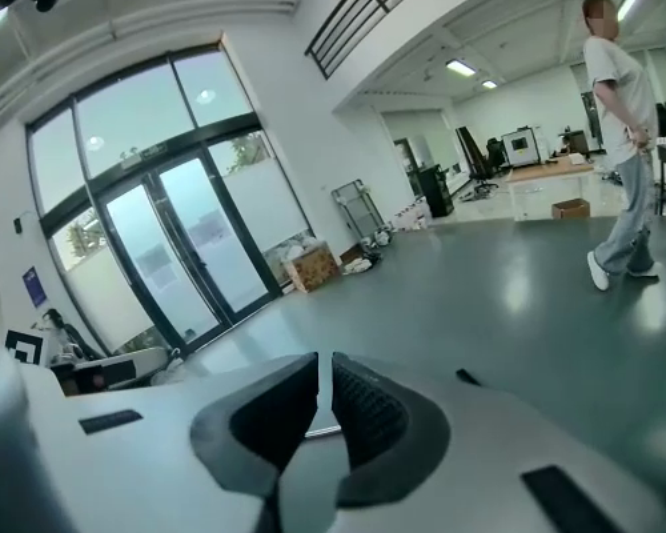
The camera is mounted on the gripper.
### What's the distance to the nozzle near <465, 377> from the camera position?
2.7 feet

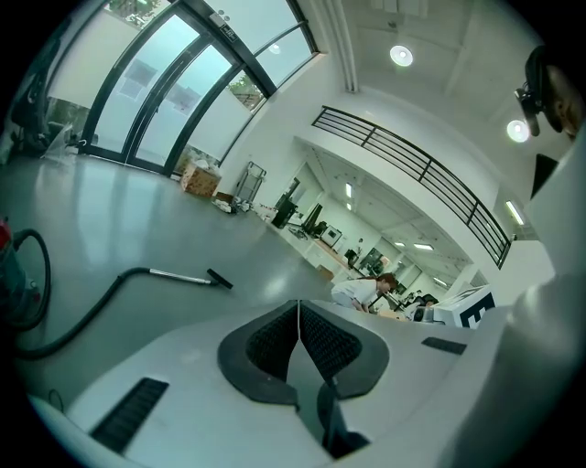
### What's the distance to the nozzle near <220, 280> from the camera position?
3.5 feet

